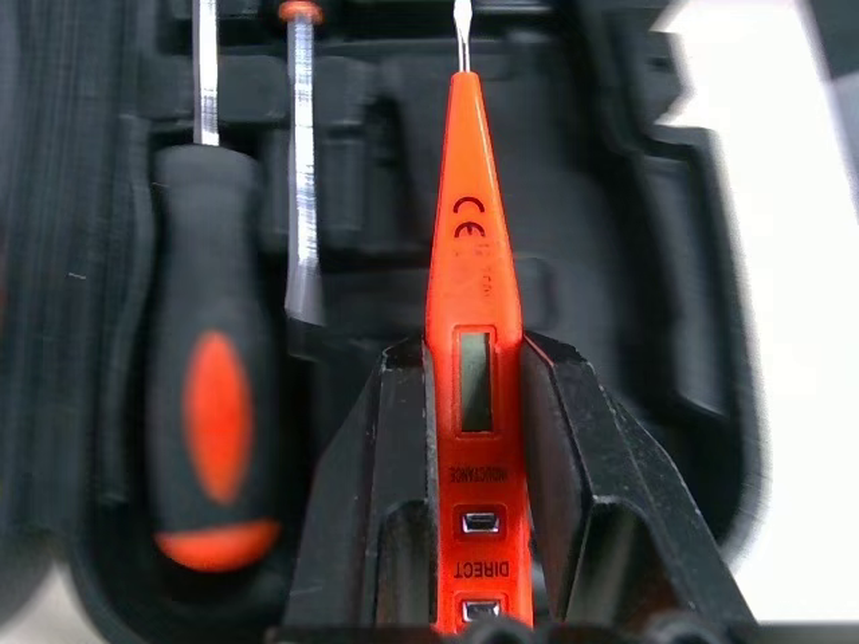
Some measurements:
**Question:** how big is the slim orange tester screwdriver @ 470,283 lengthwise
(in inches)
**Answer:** 3.7 inches

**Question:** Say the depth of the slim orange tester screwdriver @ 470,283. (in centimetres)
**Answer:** 9.0 centimetres

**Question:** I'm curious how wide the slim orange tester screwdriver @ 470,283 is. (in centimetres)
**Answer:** 1.5 centimetres

